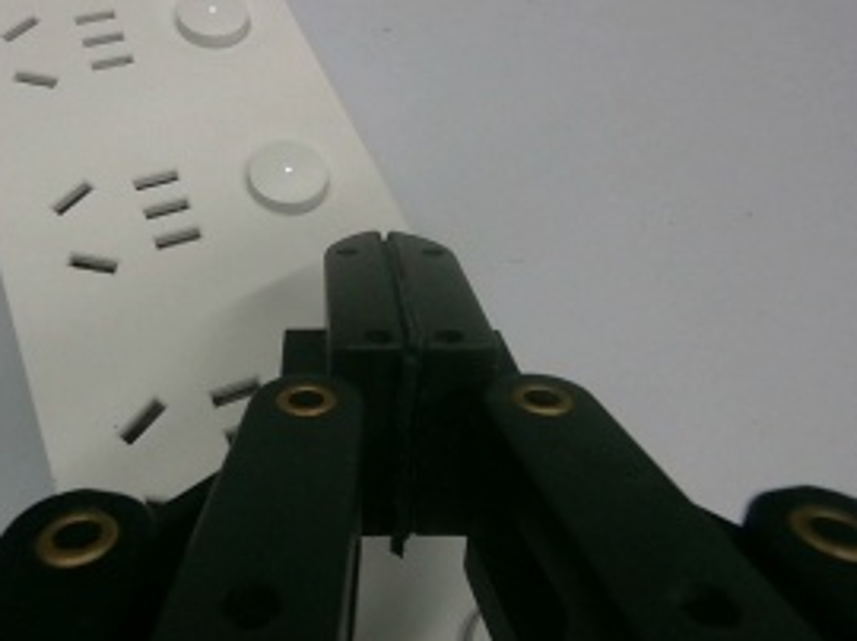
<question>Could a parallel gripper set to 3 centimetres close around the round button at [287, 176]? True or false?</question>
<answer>true</answer>
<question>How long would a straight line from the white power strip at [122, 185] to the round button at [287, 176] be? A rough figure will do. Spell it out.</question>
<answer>three centimetres</answer>
